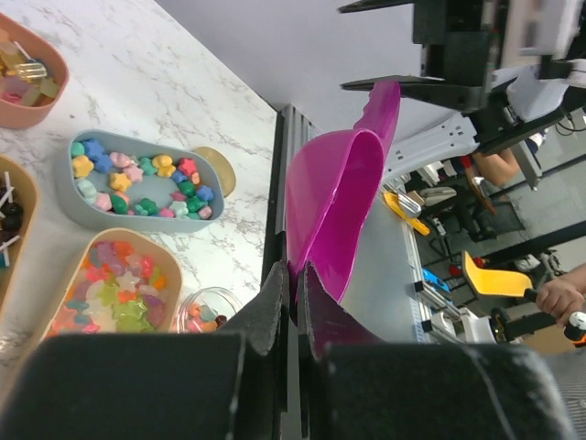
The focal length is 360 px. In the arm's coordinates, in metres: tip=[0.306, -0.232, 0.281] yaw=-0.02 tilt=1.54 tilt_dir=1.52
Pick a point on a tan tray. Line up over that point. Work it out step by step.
Tan tray: at (25, 187)
Going straight down, the gripper lands at: (70, 380)
Gap right in the picture ≈ -0.098 m
Gap up in the picture ≈ 0.137 m
Picture right, in the arm's axes = (cos(yaw), sin(yaw)) = (cos(-0.02), sin(-0.02)) = (1.000, -0.020)
Picture up, in the arm's axes = (-sin(yaw), cos(yaw)) = (0.020, 1.000)
Move = gap right × picture right + gap up × picture up = -0.098 × (1.000, -0.020) + 0.137 × (0.020, 1.000) = (-0.095, 0.139) m
New position = tip + move = (0.306, -0.232) + (-0.095, 0.139) = (0.211, -0.093) m
Distance to move = √((-0.095)² + 0.139²) = 0.168 m
Already lined up (within 0.02 m)? 0.168 ≥ 0.02, so no
